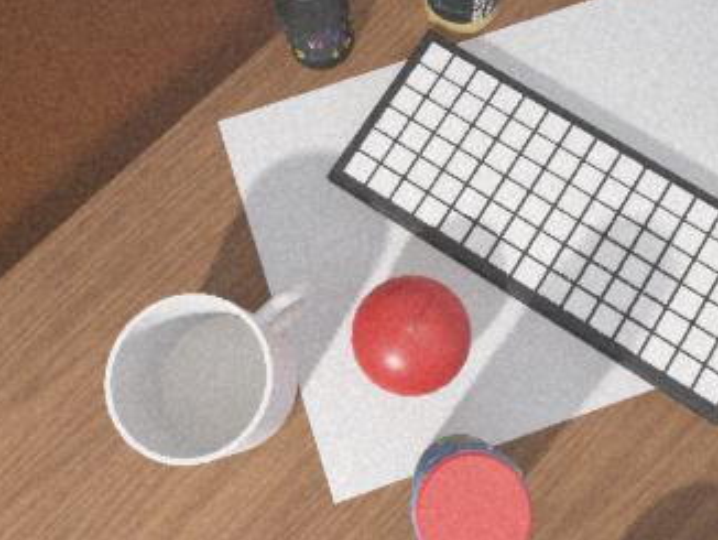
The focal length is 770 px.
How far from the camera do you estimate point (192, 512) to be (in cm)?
50.6

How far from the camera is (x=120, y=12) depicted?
1232 millimetres

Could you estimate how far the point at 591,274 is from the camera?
491mm

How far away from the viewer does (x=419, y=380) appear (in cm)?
44.9

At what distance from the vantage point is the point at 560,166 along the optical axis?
505 mm

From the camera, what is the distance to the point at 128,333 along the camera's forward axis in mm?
438

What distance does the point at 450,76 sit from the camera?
1.710ft
